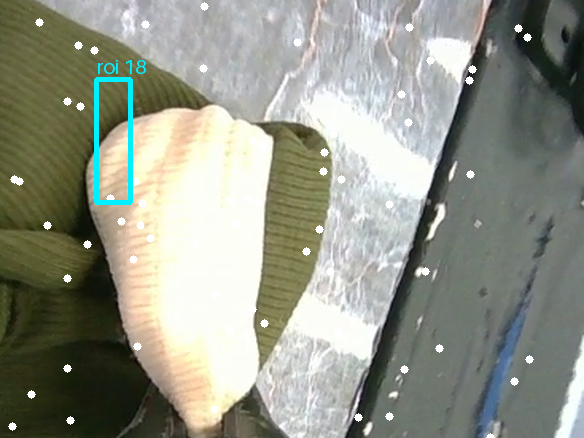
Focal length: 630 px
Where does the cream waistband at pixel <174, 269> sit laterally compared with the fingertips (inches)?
Left: 0.2 inches

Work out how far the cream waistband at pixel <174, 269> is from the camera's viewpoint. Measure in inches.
About 4.2 inches

